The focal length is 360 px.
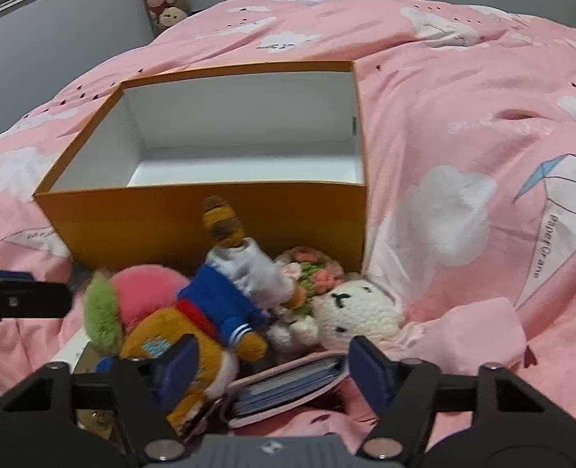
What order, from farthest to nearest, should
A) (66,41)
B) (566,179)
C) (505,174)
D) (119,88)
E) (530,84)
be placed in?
(66,41) → (119,88) → (530,84) → (505,174) → (566,179)

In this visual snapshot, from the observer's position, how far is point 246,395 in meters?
0.185

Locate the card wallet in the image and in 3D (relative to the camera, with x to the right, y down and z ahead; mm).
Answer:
(286, 384), at (0, 81, 190)

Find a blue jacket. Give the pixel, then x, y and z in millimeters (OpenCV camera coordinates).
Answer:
(221,295), at (-35, 33, 195)

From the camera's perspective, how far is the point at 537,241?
236 millimetres

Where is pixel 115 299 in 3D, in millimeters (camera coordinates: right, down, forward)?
(-118, 44, 234)

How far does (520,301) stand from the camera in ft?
0.786

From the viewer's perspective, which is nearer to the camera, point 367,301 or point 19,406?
point 19,406

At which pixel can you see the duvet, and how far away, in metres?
(504,144), 0.288 metres

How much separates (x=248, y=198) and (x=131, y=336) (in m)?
0.127

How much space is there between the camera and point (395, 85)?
483 mm

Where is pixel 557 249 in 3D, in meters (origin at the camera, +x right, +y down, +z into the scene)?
(0.198, 0.008, 0.220)

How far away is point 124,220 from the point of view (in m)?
0.301

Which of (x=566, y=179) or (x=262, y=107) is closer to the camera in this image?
(x=566, y=179)

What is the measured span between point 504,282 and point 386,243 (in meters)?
0.140

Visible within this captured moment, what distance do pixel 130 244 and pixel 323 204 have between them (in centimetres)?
18.1

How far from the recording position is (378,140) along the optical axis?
1.440ft

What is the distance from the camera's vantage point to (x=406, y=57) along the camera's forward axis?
667 mm

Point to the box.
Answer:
(202, 223)

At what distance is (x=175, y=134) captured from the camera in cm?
46.3

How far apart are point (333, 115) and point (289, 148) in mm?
74
